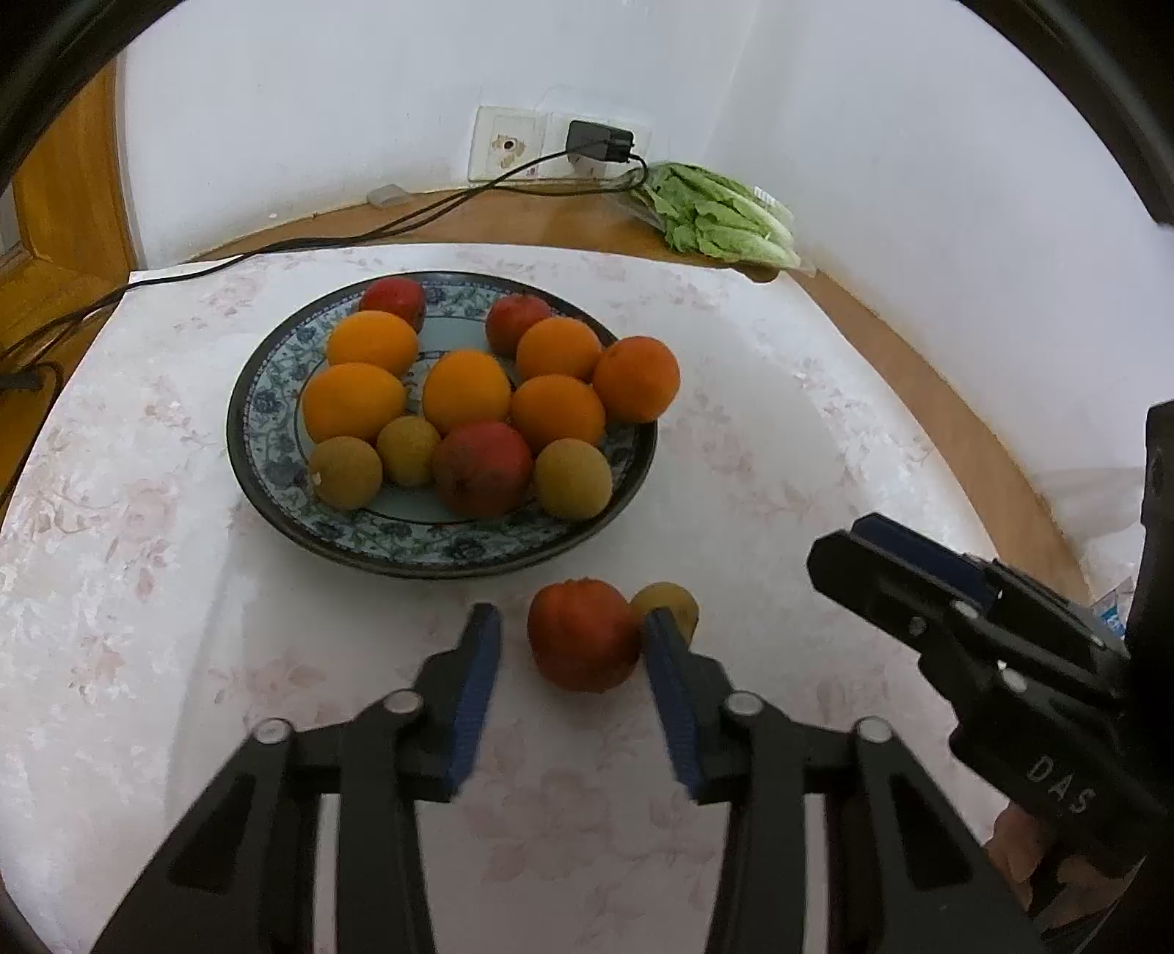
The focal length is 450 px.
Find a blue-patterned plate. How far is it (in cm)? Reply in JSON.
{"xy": [405, 534], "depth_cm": 13.8}
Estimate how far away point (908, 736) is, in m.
0.138
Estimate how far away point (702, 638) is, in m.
0.149
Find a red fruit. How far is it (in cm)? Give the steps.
Pixel: (483, 465)
Opposite edges: (434, 479), (532, 461)
Apparent size = √((532 - 434)² + (479 - 461)²) = 100 px
True size ≈ 3.1 cm
Depth = focal length × true size / apparent size = 450 × 3.1 / 100 = 13.9 cm
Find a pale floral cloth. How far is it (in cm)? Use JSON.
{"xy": [805, 422], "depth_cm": 24.2}
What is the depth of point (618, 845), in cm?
10.2
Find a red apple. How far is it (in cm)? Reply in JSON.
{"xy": [401, 296], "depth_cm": 17.2}
